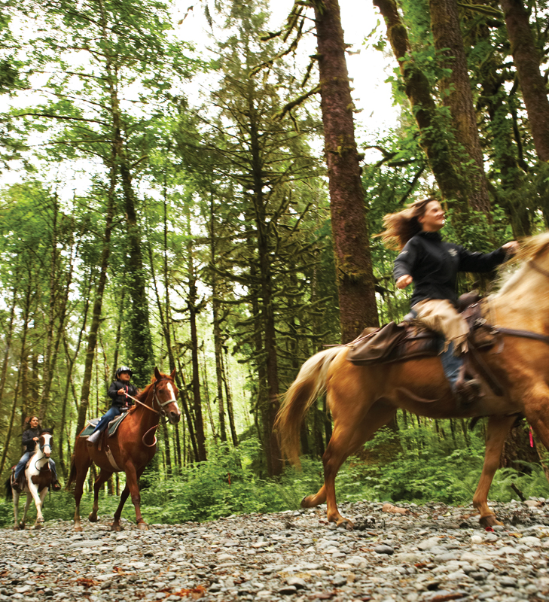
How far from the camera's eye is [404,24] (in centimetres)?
1224

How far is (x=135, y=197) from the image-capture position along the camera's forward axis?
728 inches

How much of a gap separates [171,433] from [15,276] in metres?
17.0

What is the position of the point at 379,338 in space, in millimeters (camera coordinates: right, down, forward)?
(1143, 404, 4930)

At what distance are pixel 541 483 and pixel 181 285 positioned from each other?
16166mm

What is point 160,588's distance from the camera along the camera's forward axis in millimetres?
3359

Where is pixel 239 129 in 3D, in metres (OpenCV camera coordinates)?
(-1.10, -5.47, 14.46)

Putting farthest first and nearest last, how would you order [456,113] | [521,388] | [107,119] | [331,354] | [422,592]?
[107,119]
[456,113]
[331,354]
[521,388]
[422,592]

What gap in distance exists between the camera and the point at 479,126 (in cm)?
1352

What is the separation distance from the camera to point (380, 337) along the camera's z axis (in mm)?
4930

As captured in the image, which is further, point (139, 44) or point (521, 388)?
point (139, 44)

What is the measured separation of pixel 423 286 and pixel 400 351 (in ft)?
2.40

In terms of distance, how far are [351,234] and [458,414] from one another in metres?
4.96

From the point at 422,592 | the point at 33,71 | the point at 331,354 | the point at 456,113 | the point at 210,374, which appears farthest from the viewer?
the point at 210,374

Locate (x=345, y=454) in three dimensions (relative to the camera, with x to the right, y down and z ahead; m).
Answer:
(0.80, 1.74, 5.16)

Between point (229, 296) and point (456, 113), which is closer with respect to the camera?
point (456, 113)

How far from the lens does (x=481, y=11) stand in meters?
11.0

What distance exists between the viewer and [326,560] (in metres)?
3.65

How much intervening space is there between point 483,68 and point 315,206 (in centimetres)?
715

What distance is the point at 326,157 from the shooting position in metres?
9.44

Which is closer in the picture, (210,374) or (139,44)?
(139,44)

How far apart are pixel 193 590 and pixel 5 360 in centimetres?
2271

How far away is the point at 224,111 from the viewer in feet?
48.2
